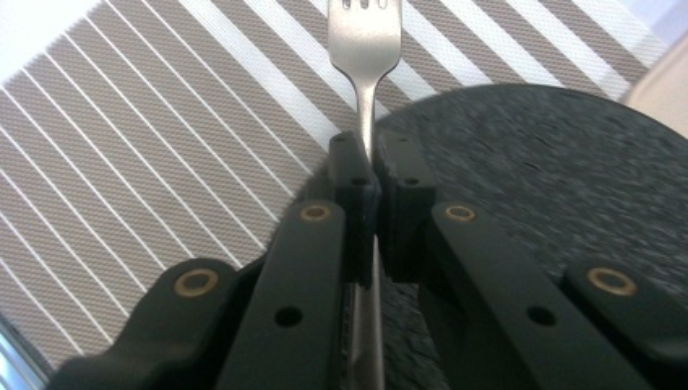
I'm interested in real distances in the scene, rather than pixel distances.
**Question:** need distance pixel (542, 36) to pixel (43, 124)
Reply in plain English.
**Answer:** distance from pixel (542, 36) to pixel (43, 124) is roughly 237 mm

**Question:** Could you estimate how far pixel (542, 36) is from the camera? Reply in plain English.
**Answer:** From the look of it, pixel (542, 36) is 166 mm from the camera.

**Question:** Would pixel (218, 72) be farther from the viewpoint than pixel (578, 114)? Reply YES or NO.
**Answer:** YES

**Question:** Compared with pixel (154, 46), is pixel (654, 163) closer to the camera? Reply YES or NO.
**Answer:** YES

**Question:** From where this photo was taken, how far away is pixel (117, 176)? Reply in plain English.
**Answer:** From where the picture was taken, pixel (117, 176) is about 159 mm away.

**Question:** Estimate the camera's range to pixel (43, 124). Reply in plain English.
**Answer:** Along the camera's viewing axis, pixel (43, 124) is 161 mm out.

**Question:** dist pixel (654, 163) to pixel (154, 46)? Reply in plain English.
**Answer:** A straight line from pixel (654, 163) to pixel (154, 46) would be 222 mm long.

